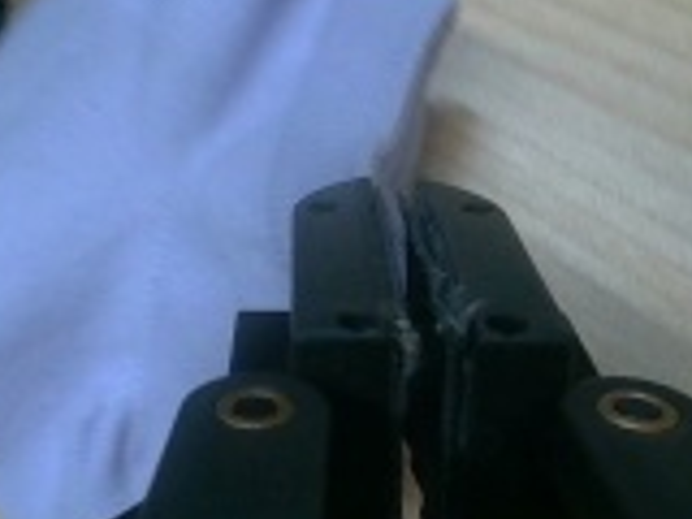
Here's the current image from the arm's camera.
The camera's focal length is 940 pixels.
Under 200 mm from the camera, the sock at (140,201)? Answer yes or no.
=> Yes
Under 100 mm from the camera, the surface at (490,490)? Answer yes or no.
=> Yes
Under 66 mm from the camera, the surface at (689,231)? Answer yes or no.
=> No
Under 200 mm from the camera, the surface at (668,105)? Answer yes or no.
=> Yes
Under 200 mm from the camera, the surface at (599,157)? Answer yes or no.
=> Yes
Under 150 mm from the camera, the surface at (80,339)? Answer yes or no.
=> Yes
